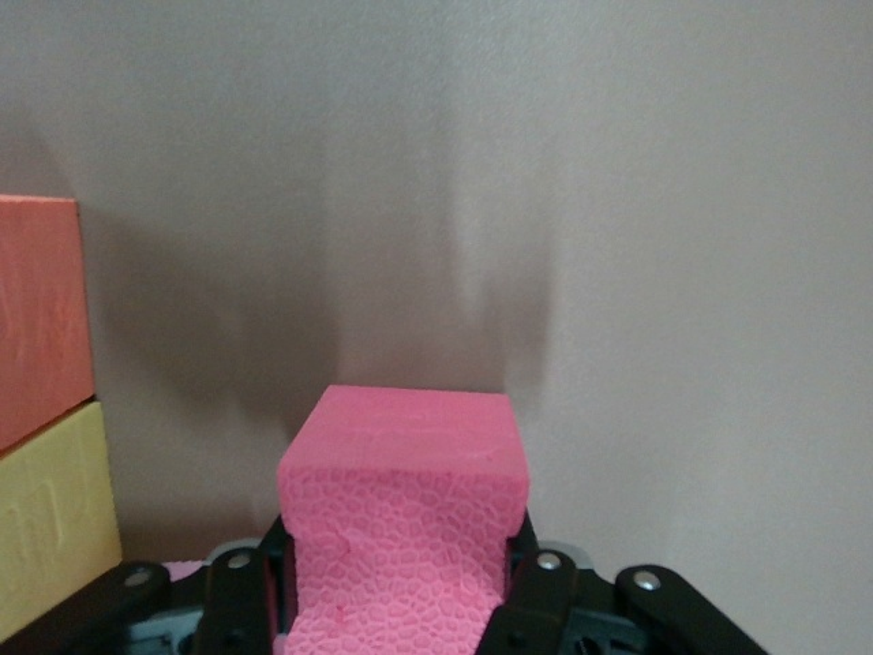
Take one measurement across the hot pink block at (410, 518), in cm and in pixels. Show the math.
True span ≈ 5.7 cm
Edges: (284, 520), (522, 518)
Span in pixels = √((522 - 284)² + (520 - 518)²) = 238 px
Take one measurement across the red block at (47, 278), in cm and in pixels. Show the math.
True span ≈ 6.3 cm
Edges: (47, 198), (47, 422)
Span in pixels = 422 - 198 = 224 px
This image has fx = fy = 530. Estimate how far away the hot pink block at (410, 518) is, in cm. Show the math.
Distance = focal length · true span / span in pixels = 530 · 5.7 / 238 = 12.7 cm
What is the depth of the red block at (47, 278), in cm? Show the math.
Distance = focal length · true span / span in pixels = 530 · 6.3 / 224 = 14.9 cm
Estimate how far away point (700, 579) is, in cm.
20.1
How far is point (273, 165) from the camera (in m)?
0.158
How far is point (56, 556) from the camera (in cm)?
15.2
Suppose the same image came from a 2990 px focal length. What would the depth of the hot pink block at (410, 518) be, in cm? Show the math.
Distance = focal length · true span / span in pixels = 2990 · 5.7 / 238 = 71.6 cm
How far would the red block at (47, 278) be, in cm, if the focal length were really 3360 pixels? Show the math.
Distance = focal length · true span / span in pixels = 3360 · 6.3 / 224 = 94.5 cm
